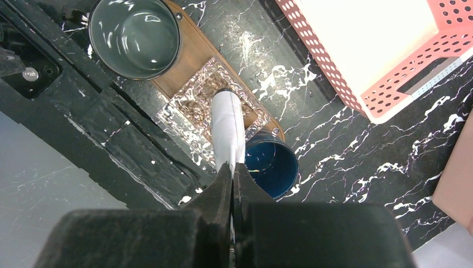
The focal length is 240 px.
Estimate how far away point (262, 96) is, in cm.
39.6
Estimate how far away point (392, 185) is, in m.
0.49
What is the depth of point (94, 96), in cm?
36.9
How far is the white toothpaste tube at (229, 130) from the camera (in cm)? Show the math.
Real size: about 2.7 cm
Edges: (211, 131), (245, 130)
Size in pixels = sqrt((245 - 211)^2 + (131 - 130)^2) = 34 px
Depth = focal length * real size / size in pixels = 240 * 2.7 / 34 = 19.1 cm
